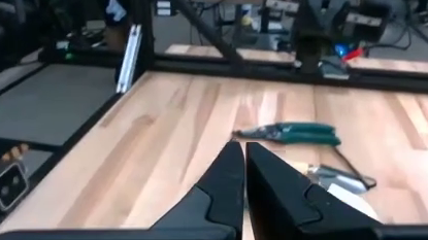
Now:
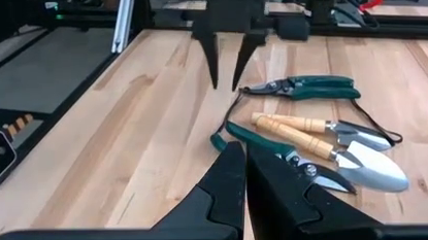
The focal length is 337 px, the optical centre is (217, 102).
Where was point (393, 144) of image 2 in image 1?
[368, 188]
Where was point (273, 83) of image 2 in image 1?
[263, 128]
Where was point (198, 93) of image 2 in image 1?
[195, 134]
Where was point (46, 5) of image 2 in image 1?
[58, 44]
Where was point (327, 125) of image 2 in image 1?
[309, 168]
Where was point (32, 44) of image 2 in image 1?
[32, 75]
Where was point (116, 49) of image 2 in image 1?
[120, 90]
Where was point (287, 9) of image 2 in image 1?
[279, 59]
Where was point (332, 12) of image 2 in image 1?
[319, 64]
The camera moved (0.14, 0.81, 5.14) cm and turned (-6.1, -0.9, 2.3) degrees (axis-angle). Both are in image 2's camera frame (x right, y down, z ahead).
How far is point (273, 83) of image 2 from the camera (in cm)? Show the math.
Match in image 1: (263, 128)
Lens distortion: small
Without the rotation = (263, 128) rotated by (6.1, 0.9, -2.3) degrees = (269, 90)
Shift in y = 90 − 83 = 7 px, too small to triangulate
Depth by eye ≈ 48.9 cm
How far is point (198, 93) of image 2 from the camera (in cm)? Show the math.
Match in image 1: (195, 134)
Lens distortion: small
Without the rotation = (195, 134) rotated by (6.1, 0.9, -2.3) degrees = (201, 99)
Shift in y = 99 − 93 = 6 px, too small to triangulate
Depth by eye ≈ 49.9 cm
